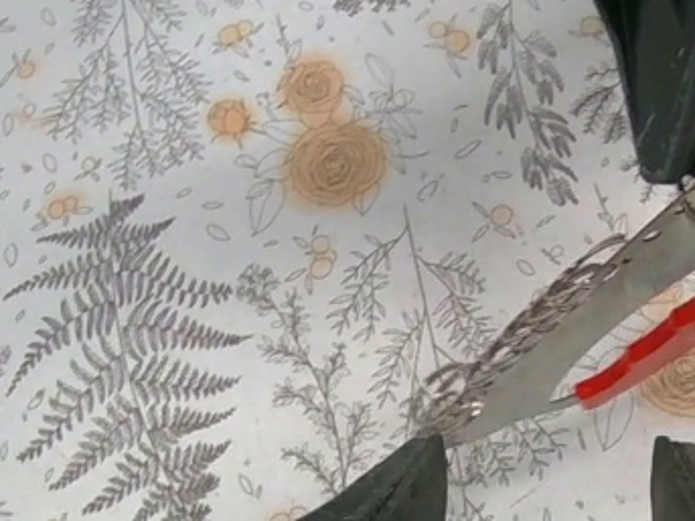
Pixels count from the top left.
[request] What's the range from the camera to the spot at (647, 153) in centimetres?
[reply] ~17.2 centimeters
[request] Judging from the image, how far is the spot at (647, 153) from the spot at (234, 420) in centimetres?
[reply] ~22.8 centimeters
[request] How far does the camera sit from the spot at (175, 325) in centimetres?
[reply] ~38.2 centimeters
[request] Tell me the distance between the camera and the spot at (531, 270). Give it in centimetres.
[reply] ~34.5 centimeters
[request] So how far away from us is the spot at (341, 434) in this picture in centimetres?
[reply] ~34.1 centimeters
